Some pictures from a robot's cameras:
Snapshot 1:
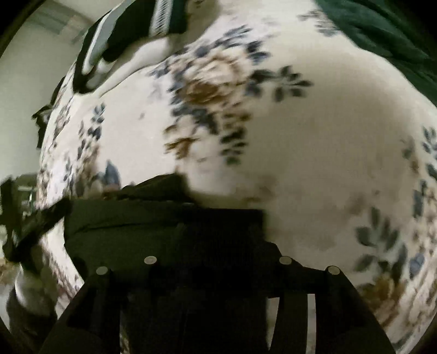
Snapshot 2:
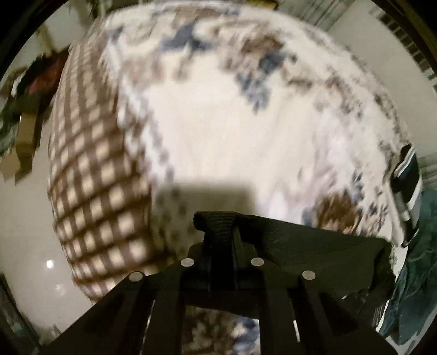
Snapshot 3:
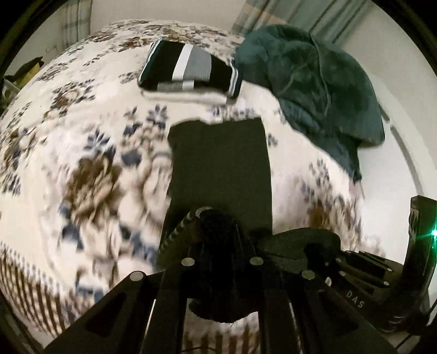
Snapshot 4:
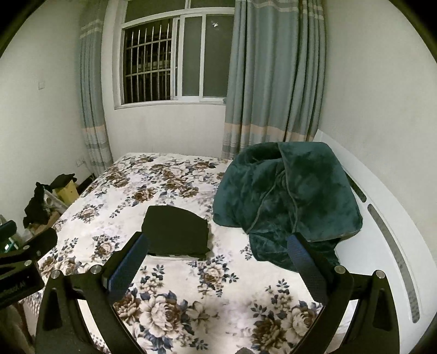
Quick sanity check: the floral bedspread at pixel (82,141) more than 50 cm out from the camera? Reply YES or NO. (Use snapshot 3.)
NO
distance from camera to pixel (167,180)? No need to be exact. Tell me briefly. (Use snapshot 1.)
It's 20 cm away.
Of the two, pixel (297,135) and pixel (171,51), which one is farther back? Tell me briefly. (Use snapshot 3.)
My answer is pixel (297,135).
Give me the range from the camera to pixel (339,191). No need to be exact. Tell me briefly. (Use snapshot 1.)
14 cm.
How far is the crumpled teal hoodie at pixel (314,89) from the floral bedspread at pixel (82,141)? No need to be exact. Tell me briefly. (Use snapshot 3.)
Somewhere around 91 cm.
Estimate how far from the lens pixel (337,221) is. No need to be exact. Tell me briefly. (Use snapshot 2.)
Depth: 21 cm.
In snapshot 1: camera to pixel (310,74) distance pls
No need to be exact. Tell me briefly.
It's roughly 16 cm from the lens.
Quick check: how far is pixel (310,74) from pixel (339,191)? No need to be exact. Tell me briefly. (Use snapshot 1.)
They're about 15 cm apart.
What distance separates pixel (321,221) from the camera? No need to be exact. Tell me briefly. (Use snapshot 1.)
Approximately 15 cm.
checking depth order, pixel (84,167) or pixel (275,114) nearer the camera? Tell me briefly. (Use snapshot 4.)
Pretty sure it's pixel (275,114).
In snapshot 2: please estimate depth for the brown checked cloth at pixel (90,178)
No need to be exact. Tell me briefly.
About 14 cm.
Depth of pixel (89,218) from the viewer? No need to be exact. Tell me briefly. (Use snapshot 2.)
13 cm from the camera.
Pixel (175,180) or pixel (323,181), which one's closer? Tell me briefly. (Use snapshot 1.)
Pixel (323,181), I think.
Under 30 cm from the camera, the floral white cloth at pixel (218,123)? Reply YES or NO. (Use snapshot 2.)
YES
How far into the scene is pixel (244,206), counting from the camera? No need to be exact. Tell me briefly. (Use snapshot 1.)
That's 18 cm.
